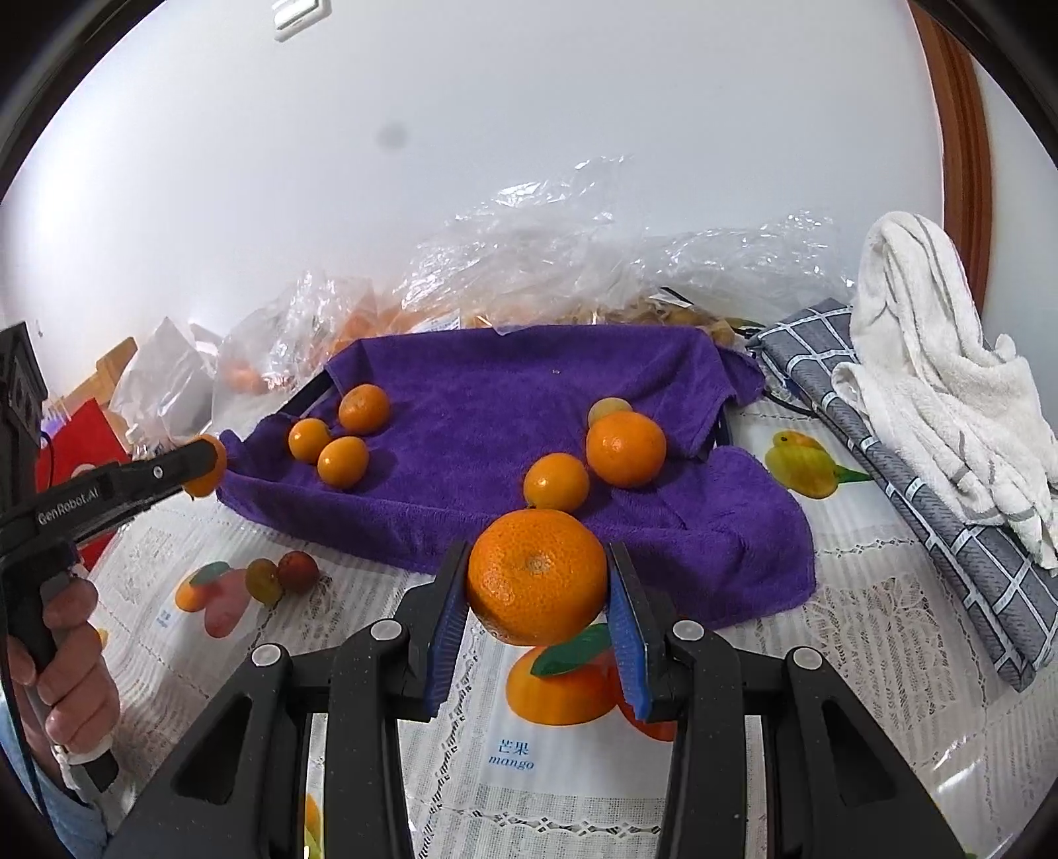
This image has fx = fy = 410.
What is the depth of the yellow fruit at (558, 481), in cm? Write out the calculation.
Physical size ~ 3.2 cm
Edge pixels: (525, 476), (589, 486)
Size in pixels = sqrt((589 - 525)**2 + (486 - 476)**2) = 65 px
Distance from the camera = focal length * physical size / size in pixels = 410 * 3.2 / 65 = 20.2 cm
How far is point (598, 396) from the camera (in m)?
0.282
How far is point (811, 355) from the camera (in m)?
0.242
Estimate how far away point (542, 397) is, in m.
0.295
